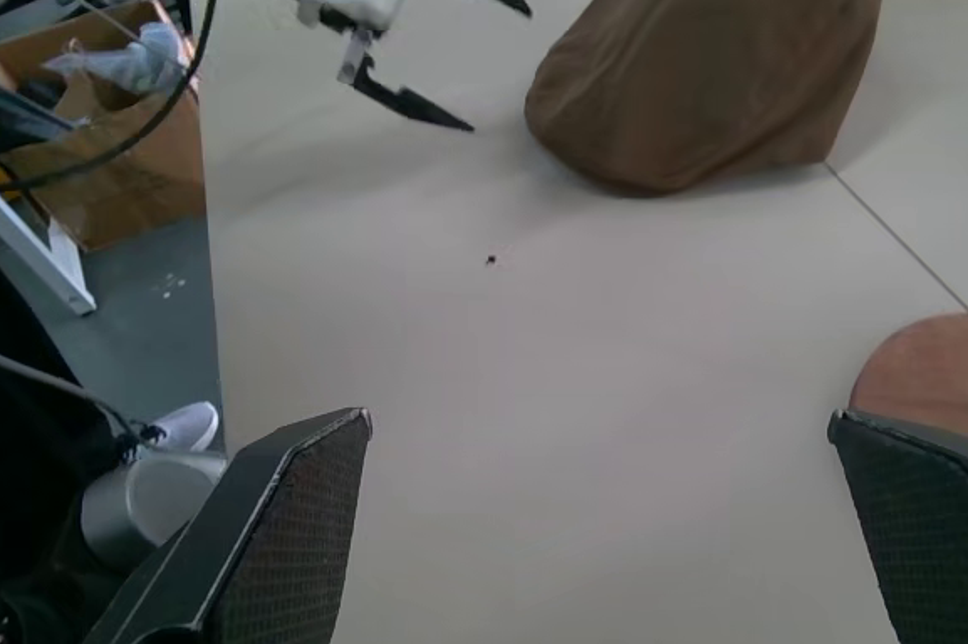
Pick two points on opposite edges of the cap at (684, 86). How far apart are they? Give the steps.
Physical size: about 20.4 cm
Edge pixels: (530, 86), (858, 86)
Size in pixels = 858 - 530 = 328 px
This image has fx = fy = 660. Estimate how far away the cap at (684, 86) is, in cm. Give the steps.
Distance from the camera = focal length * physical size / size in pixels = 660 * 20.4 / 328 = 41.0 cm
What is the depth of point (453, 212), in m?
0.41
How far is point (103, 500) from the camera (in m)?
0.45
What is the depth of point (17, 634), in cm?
35.6
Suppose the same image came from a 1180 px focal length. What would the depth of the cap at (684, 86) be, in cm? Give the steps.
Distance from the camera = focal length * physical size / size in pixels = 1180 * 20.4 / 328 = 73.4 cm
